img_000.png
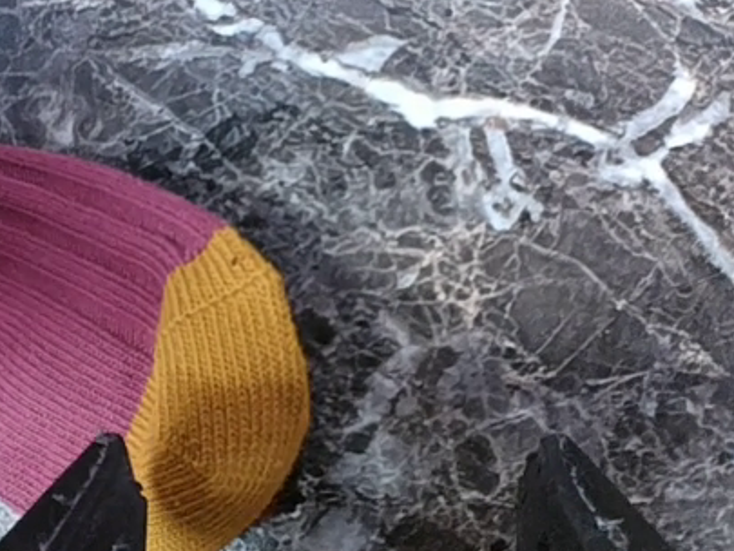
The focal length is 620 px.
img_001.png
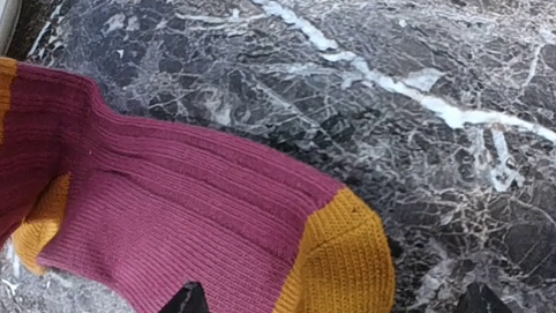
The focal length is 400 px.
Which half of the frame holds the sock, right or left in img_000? left
